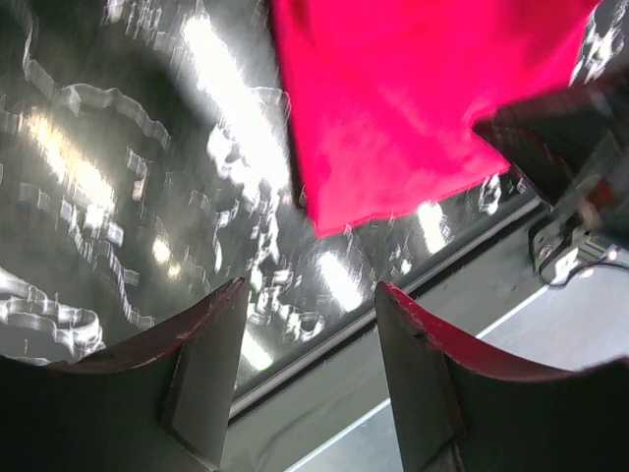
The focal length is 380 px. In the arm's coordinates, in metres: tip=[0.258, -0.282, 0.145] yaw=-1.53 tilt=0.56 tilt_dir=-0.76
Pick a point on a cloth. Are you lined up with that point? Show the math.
Cloth: pixel (389, 81)
Going straight down, the gripper lands at: (230, 182)
Offset right in the picture ≈ 0.100 m
Offset up in the picture ≈ 0.064 m
Picture right, in the arm's axes = (cos(yaw), sin(yaw)) = (cos(-1.53), sin(-1.53)) = (0.041, -0.999)
Picture up, in the arm's axes = (-sin(yaw), cos(yaw)) = (0.999, 0.041)
Move = offset right × picture right + offset up × picture up = 0.100 × (0.041, -0.999) + 0.064 × (0.999, 0.041) = (0.068, -0.097) m
Target = tip + move = (0.258, -0.282) + (0.068, -0.097) = (0.326, -0.379) m
Length of the move = √(0.068² + (-0.097)²) = 0.118 m
Lined up (within 0.02 m)? 0.118 ≥ 0.02, so no
